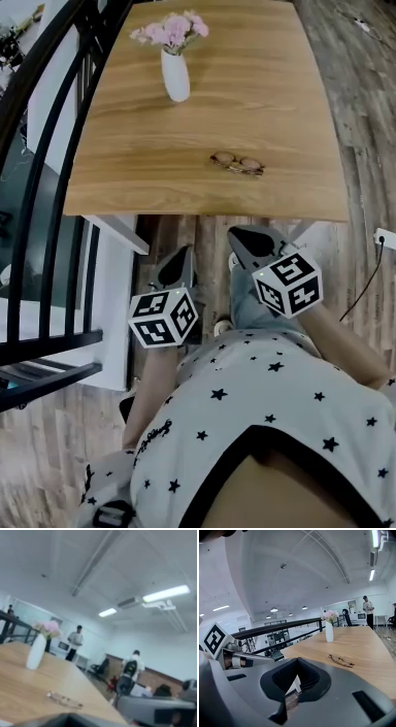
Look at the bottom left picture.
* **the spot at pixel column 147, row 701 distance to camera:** 0.4 feet
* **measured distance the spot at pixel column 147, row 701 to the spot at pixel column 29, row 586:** 19.1 feet
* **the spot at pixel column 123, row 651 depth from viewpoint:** 16.5 feet
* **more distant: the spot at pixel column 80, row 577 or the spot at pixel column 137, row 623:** the spot at pixel column 137, row 623
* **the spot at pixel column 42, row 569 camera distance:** 12.7 feet
